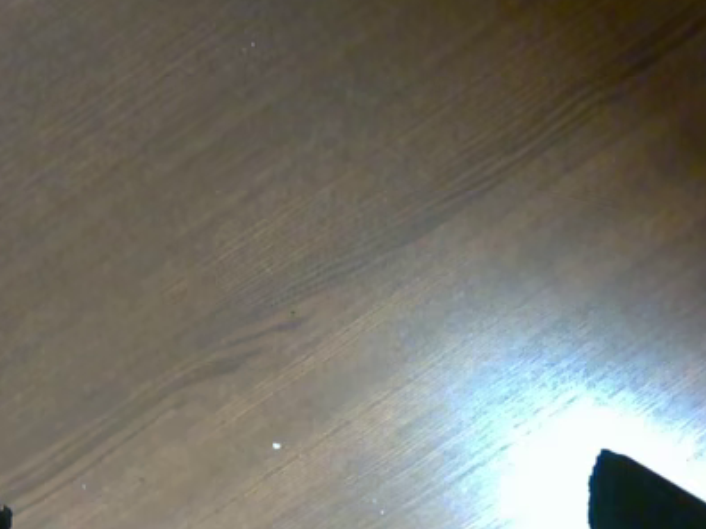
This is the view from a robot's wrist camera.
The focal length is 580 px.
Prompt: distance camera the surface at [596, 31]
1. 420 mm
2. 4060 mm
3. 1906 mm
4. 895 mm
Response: 1

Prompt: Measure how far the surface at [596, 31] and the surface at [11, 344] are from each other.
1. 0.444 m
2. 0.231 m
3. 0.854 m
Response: 1

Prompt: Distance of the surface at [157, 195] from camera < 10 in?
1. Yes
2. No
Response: 2

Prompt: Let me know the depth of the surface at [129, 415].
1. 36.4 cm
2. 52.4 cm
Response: 1

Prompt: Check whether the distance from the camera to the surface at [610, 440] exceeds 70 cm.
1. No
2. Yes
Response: 1

